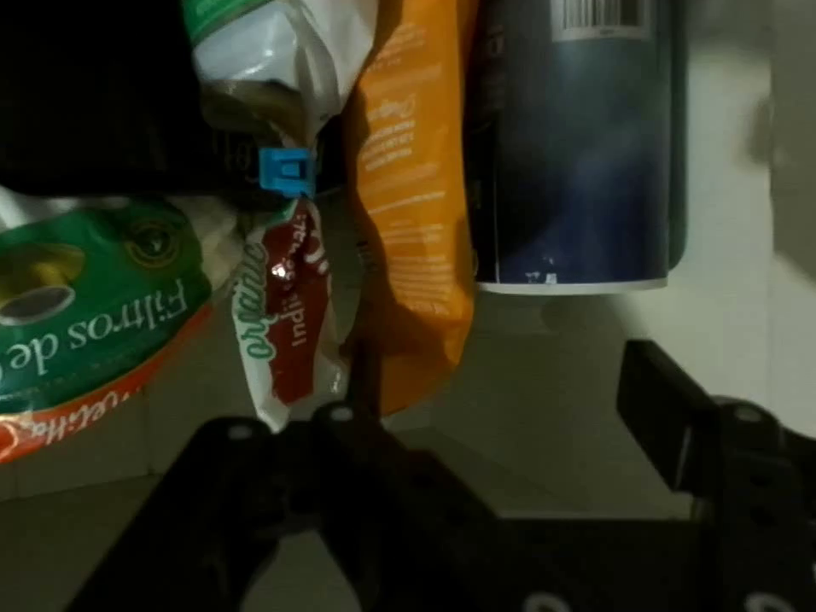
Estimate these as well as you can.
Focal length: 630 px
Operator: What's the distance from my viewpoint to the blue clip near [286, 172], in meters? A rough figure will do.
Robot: approx. 0.20 meters
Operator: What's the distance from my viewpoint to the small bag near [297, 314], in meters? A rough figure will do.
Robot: approx. 0.24 meters
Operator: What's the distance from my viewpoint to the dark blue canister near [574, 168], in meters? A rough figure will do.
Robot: approx. 0.24 meters
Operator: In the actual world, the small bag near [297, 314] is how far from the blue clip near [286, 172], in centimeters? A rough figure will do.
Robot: approx. 6 centimeters
